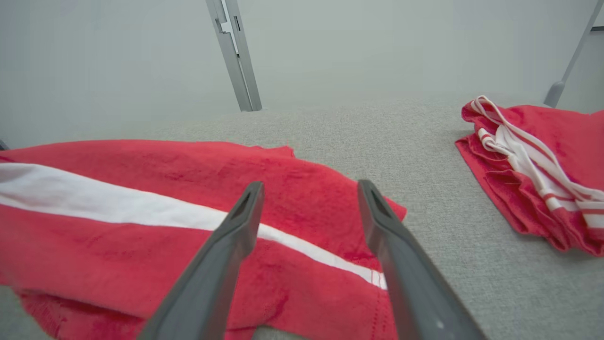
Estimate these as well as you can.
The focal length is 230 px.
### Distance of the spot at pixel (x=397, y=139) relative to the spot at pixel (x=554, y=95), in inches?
32in

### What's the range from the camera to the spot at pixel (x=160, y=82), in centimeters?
72cm

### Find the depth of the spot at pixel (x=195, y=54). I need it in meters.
0.67m

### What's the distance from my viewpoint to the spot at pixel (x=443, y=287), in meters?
0.06m

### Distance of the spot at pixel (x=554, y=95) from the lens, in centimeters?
68cm

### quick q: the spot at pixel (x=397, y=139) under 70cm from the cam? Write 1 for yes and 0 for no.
1

